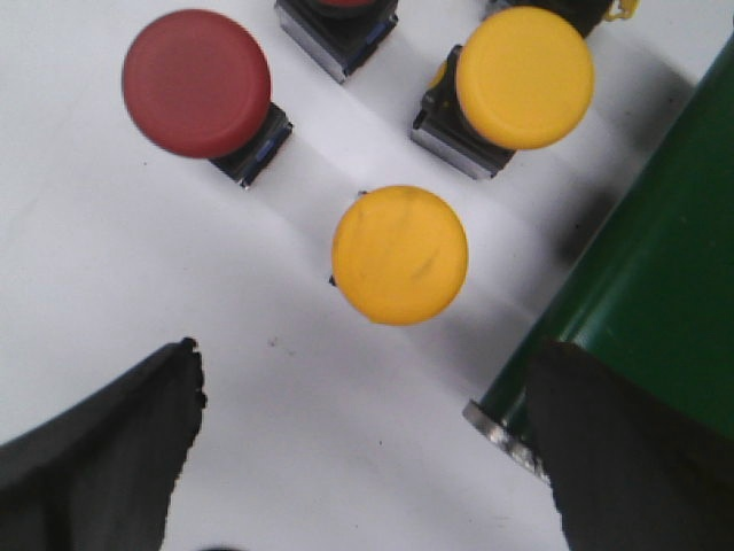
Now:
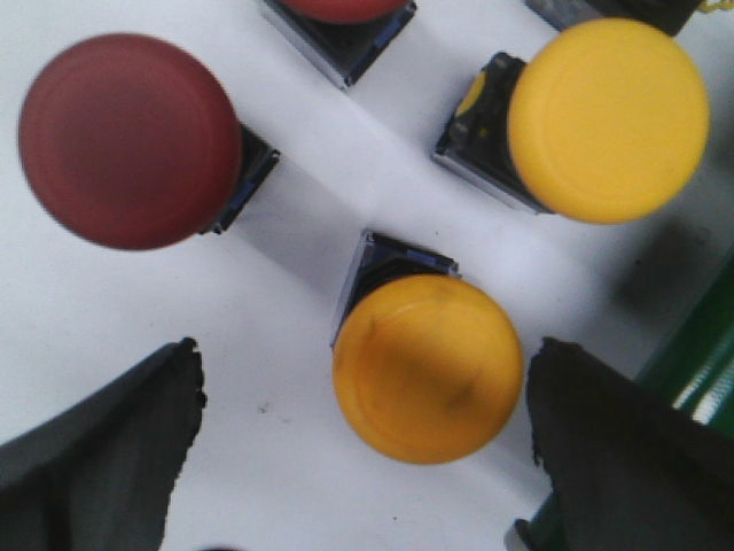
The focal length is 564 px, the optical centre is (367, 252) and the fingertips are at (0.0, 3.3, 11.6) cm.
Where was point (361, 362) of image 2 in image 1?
[352, 244]
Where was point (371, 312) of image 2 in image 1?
[359, 208]
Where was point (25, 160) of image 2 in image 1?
[127, 90]
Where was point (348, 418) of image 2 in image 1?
[342, 286]
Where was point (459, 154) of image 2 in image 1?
[429, 122]
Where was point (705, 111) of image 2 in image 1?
[590, 70]
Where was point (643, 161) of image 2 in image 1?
[549, 102]
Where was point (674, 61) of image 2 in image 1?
[567, 34]
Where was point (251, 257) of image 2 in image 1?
[267, 215]
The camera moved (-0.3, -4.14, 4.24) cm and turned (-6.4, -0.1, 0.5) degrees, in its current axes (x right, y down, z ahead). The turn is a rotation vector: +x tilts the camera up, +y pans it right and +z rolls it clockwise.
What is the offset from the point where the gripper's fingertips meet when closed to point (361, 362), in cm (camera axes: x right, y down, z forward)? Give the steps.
Match in image 1: (352, 244)
Lens distortion: small
With the camera's turn undone = (352, 244) rotated by (6.4, 0.1, -0.5) degrees = (353, 181)
Parallax in y = 181 - 362 = -181 px
Pixels from centre = 181 - 252 = -71 px
Depth = (focal length · move down - pixels from centre · move ahead) / parallax = (564 · (-4.14) - (-71) · 4.24) / (-181) = (-2334.96 - (-301.04)) / (-181) = -2033.92 / (-181) = 11.2 cm
Right of the camera = (x - centre x) · depth / focal length = (361 - 367) · 11.2 / 564 = -0.1 cm
Down from the camera = (y - centre y) · depth / focal length = (362 - 252) · 11.2 / 564 = 2.2 cm
Offset = (right, down, depth) - fingertips = (-0.1, 2.2, 11.2) - (0.0, 3.3, 11.6) = (-0.1, -1.1, -0.4) cm
Between the fingers? maybe
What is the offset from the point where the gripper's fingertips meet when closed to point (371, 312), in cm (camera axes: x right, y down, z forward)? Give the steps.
Match in image 1: (359, 208)
Lens distortion: small
With the camera's turn undone = (359, 208) rotated by (6.4, 0.1, -0.5) degrees = (359, 144)
Parallax in y = 144 - 312 = -168 px
Pixels from centre = 144 - 252 = -108 px
Depth = (focal length · move down - pixels from centre · move ahead) / parallax = (564 · (-4.14) - (-108) · 4.24) / (-168) = (-2334.96 - (-457.92)) / (-168) = -1877.04 / (-168) = 11.2 cm
Right of the camera = (x - centre x) · depth / focal length = (371 - 367) · 11.2 / 564 = 0.1 cm
Down from the camera = (y - centre y) · depth / focal length = (312 - 252) · 11.2 / 564 = 1.2 cm
Offset = (right, down, depth) - fingertips = (0.1, 1.2, 11.2) - (0.0, 3.3, 11.6) = (0.1, -2.1, -0.4) cm
Between the fingers? no
